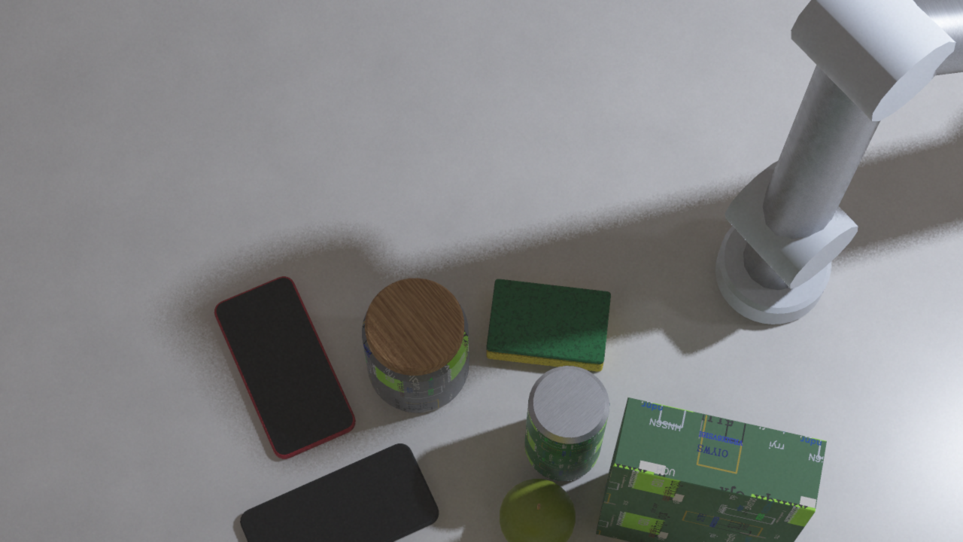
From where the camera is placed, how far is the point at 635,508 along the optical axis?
1426 mm

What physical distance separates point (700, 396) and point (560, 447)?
0.602 feet

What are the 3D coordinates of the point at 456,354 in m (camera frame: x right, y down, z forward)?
(-0.021, 0.069, 1.488)

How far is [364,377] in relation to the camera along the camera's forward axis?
62.32 inches

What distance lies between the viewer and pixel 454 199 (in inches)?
64.85

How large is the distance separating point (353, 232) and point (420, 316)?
0.581ft

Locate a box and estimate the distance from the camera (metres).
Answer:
[707,479], 1.331 metres

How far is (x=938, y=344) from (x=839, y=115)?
39.2 centimetres

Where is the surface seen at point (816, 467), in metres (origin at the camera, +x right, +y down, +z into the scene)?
(0.250, 0.146, 1.334)

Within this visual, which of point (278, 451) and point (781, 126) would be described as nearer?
point (278, 451)

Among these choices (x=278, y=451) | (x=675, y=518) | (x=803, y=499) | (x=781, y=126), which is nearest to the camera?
(x=803, y=499)

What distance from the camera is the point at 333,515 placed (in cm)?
152.8

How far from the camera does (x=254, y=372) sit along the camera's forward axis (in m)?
1.58

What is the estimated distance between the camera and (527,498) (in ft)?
4.87

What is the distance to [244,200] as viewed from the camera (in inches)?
64.82

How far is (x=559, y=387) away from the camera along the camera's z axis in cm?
145.2

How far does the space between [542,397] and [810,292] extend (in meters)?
0.28

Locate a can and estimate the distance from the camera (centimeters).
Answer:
[566, 422], 144.1 centimeters
